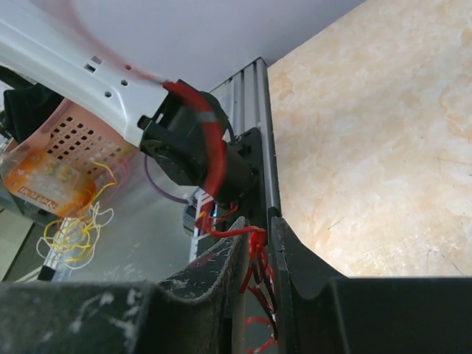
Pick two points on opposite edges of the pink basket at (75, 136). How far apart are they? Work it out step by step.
Physical span ≈ 15.7 cm
Edge pixels: (42, 125), (101, 173)
Apparent span = √((101 - 42)² + (173 - 125)²) = 76 px
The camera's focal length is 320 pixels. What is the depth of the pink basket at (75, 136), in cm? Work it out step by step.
Distance = focal length × physical span / apparent span = 320 × 15.7 / 76 = 66.1 cm
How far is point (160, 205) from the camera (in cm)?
52.1
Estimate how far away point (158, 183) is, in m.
0.57
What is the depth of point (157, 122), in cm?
31.4
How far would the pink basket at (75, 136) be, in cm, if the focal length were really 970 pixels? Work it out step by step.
Distance = focal length × physical span / apparent span = 970 × 15.7 / 76 = 200.4 cm
